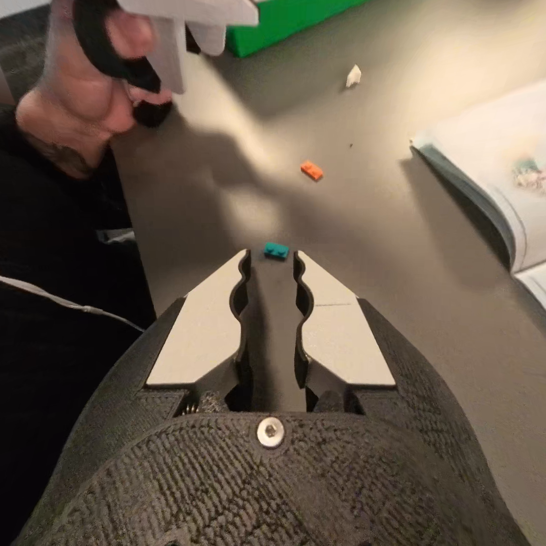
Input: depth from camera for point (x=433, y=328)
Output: around 139mm
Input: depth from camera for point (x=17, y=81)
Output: around 1385mm
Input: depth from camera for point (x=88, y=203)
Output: around 239mm
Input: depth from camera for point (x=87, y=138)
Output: around 202mm
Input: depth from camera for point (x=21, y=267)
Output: around 132mm
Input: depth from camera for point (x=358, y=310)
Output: around 88mm
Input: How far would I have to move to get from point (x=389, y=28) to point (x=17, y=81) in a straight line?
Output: around 2218mm
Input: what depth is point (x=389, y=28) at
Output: around 232mm
